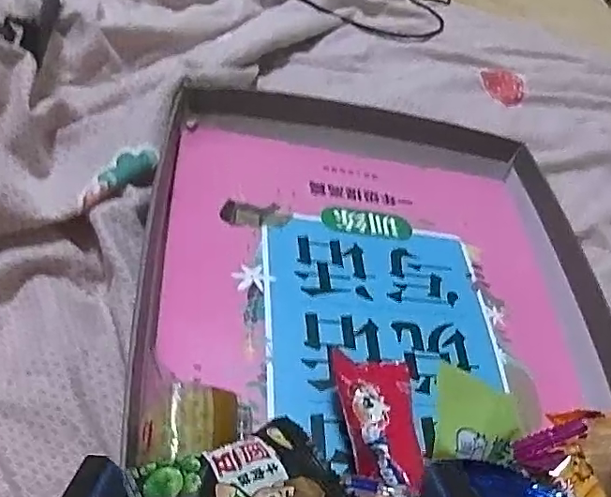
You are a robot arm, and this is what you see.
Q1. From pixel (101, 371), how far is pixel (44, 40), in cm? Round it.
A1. 21 cm

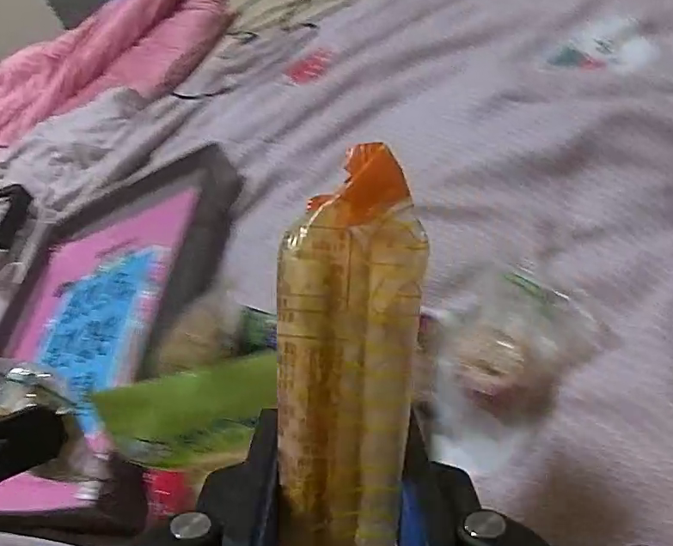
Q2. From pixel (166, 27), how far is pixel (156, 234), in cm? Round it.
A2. 72 cm

